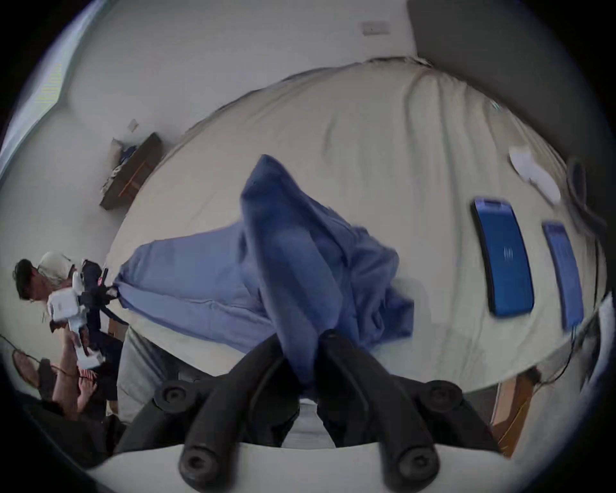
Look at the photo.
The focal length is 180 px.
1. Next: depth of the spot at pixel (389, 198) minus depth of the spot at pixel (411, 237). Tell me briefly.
Close to 0.03 meters.
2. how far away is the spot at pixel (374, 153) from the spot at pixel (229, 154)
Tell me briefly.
~0.42 meters
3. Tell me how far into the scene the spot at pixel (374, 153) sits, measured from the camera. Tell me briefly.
I'd say 0.27 meters.
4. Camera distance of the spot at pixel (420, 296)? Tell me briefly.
0.16 meters from the camera.
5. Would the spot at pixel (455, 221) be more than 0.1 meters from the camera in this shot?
Yes.
